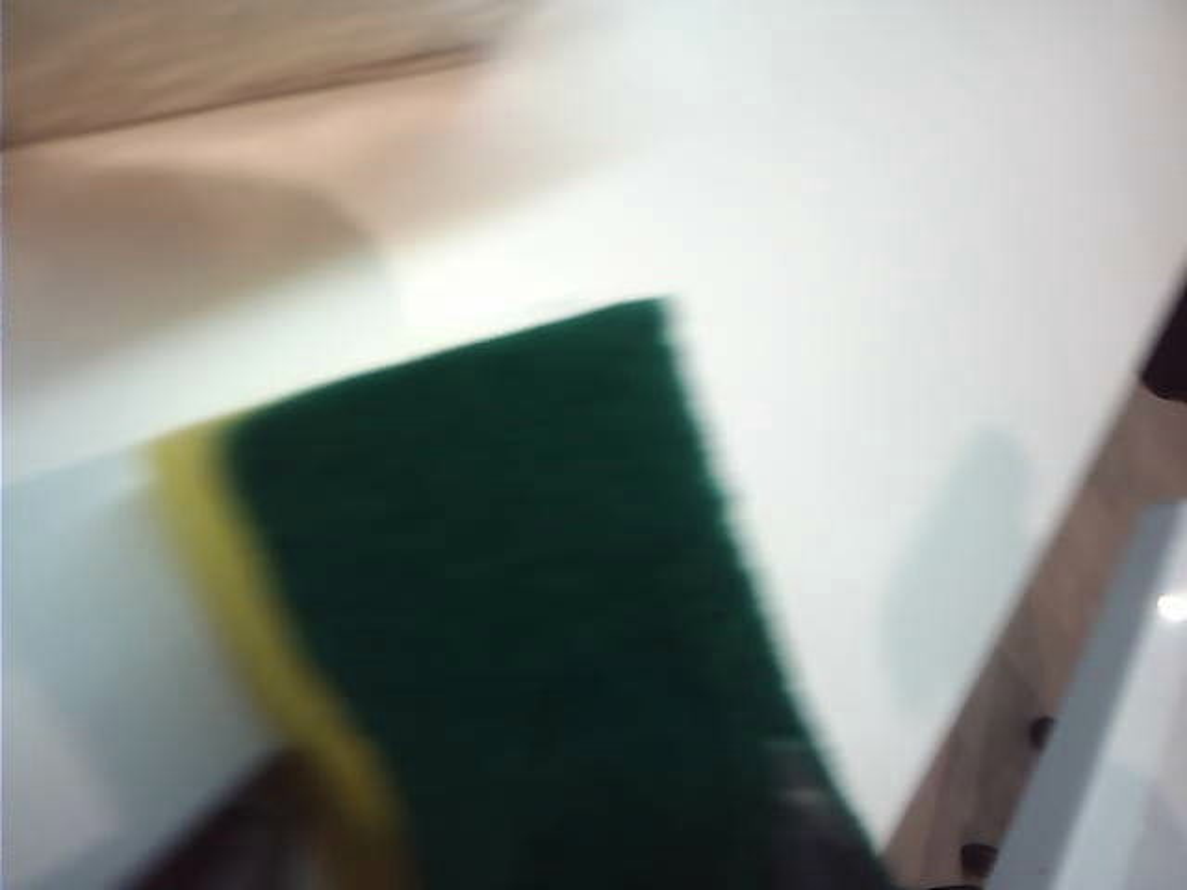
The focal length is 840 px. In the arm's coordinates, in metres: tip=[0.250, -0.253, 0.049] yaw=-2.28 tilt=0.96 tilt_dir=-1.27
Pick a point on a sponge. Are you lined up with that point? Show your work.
Sponge: pixel (520, 612)
Going straight down, the gripper lands at: (527, 784)
Offset right in the picture ≈ -0.004 m
Offset up in the picture ≈ 0.018 m
Picture right, in the arm's axes = (cos(yaw), sin(yaw)) = (cos(-2.28), sin(-2.28)) = (-0.651, -0.759)
Picture up, in the arm's axes = (-sin(yaw), cos(yaw)) = (0.759, -0.651)
Move = offset right * picture right + offset up * picture up = -0.004 * (-0.651, -0.759) + 0.018 * (0.759, -0.651) = (0.016, -0.009) m
New position = tip + move = (0.250, -0.253) + (0.016, -0.009) = (0.266, -0.262) m
Distance to move = sqrt(0.016^2 + (-0.009)^2) = 0.018 m
Lined up (within 0.02 m)? 0.018 < 0.02, so yes
